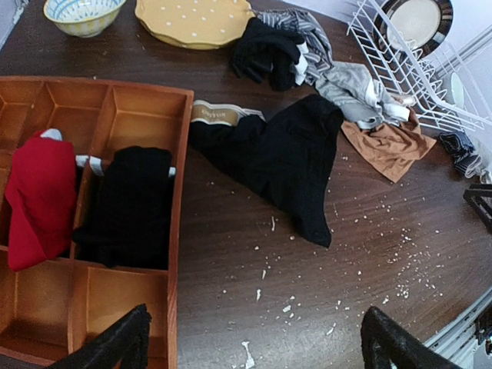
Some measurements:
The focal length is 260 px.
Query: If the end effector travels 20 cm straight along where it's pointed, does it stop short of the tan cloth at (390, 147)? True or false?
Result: True.
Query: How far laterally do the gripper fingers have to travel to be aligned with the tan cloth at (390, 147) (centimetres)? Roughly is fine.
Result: Right by 20 cm.
